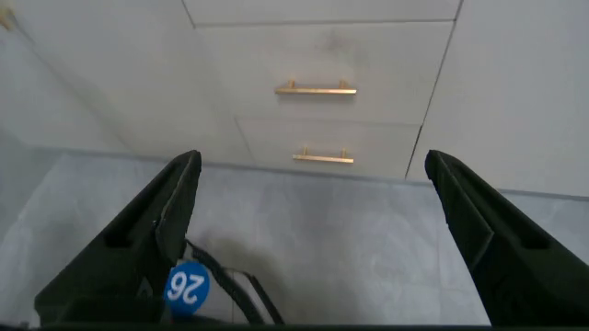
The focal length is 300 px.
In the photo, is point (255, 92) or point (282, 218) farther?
point (282, 218)

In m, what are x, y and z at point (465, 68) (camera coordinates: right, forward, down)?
(0.268, 0.464, -0.152)

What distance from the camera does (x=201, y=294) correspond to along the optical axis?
1.900 feet

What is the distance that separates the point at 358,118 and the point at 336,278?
408mm

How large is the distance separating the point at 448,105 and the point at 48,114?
1.000 metres

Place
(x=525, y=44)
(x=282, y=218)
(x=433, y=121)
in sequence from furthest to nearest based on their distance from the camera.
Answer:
1. (x=282, y=218)
2. (x=433, y=121)
3. (x=525, y=44)

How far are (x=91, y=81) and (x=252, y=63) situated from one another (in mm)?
398

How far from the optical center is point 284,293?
76.4cm

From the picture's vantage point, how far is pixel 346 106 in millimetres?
583

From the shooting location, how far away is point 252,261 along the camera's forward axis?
2.639 ft

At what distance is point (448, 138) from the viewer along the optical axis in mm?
616

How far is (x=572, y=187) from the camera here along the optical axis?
2.222 feet

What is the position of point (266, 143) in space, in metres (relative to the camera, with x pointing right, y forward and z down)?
(-0.066, 0.743, -0.054)

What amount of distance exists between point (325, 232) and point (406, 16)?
557 mm

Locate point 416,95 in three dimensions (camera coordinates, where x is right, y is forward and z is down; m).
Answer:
(0.217, 0.528, -0.125)

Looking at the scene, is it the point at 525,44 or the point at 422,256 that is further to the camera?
the point at 422,256

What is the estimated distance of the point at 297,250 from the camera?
79.5 cm

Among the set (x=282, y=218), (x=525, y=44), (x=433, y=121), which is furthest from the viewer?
(x=282, y=218)

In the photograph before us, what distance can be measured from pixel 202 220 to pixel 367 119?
56.2 cm

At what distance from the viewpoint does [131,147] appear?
899 mm

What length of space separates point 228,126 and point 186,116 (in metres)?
0.103

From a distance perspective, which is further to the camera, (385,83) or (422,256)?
(422,256)

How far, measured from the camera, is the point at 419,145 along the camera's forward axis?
65.6cm
